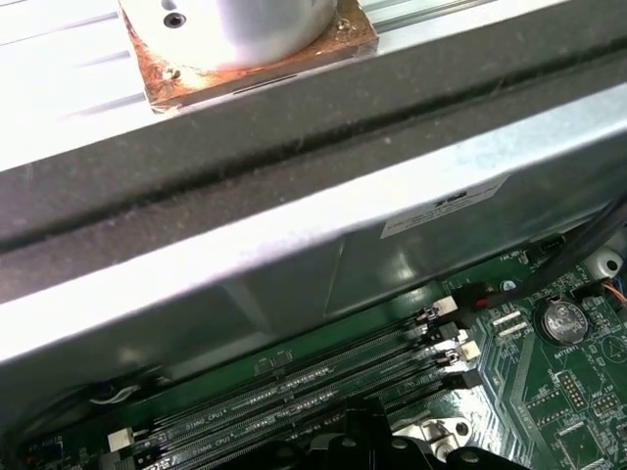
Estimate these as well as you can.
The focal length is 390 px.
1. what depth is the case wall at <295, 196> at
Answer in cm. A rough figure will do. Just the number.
4
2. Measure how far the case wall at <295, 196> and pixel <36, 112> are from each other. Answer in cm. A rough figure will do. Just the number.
29
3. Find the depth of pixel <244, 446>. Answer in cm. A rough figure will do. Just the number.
16
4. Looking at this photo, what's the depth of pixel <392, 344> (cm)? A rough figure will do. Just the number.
18
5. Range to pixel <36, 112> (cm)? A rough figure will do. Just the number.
25
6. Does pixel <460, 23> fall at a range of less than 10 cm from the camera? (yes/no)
No.
